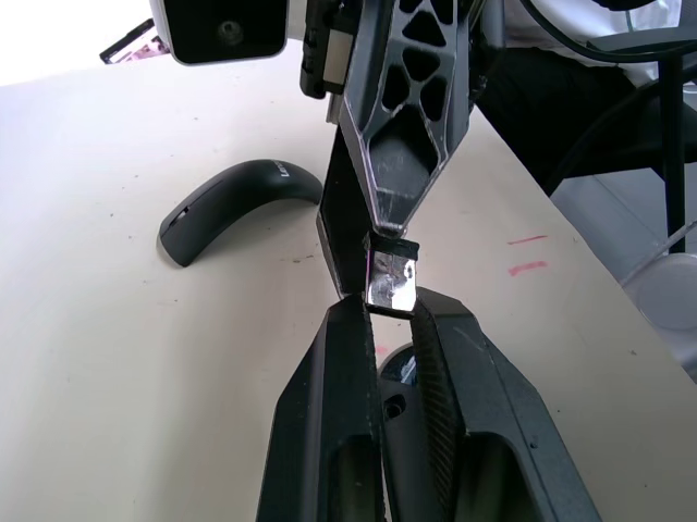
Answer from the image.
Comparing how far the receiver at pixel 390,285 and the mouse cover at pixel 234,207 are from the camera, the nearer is the receiver.
